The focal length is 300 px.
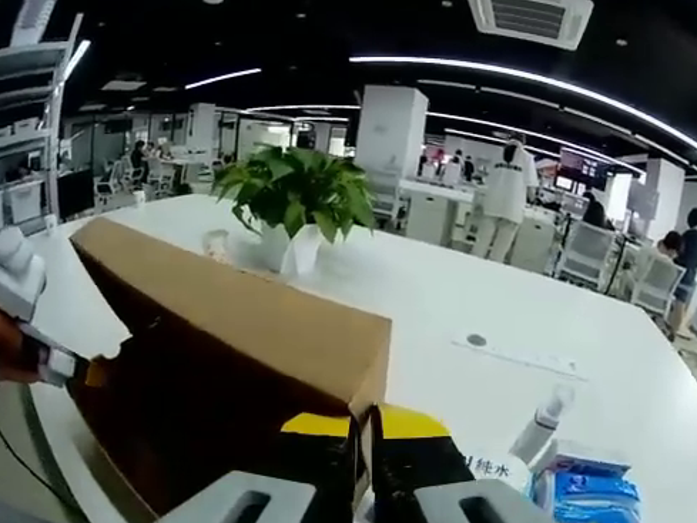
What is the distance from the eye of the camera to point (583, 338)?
1.750 ft

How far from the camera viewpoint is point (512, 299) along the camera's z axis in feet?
2.327

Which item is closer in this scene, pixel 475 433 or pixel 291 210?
pixel 475 433

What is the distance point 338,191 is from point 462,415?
0.508 metres

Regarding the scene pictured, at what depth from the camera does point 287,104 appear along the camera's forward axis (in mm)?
5395

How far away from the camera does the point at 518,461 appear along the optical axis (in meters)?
0.201

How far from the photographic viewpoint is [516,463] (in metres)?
0.198

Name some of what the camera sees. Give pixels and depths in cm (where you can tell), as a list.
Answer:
- spray bottle (538, 428): 23.0 cm
- shoe box lid (235, 339)
- blue packet (587, 503)

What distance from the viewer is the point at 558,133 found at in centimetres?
458.4

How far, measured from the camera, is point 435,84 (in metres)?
4.661

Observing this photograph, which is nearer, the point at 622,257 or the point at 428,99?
the point at 622,257

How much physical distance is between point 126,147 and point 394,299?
6331mm

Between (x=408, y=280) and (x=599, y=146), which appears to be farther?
(x=599, y=146)

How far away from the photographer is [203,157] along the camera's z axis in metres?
4.905

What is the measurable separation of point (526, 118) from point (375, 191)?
4.062m

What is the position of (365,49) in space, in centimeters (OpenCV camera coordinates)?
(19.3, -295.1, 342.2)

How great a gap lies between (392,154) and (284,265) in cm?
490.7

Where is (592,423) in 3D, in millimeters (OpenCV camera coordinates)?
(368, 250, 296)
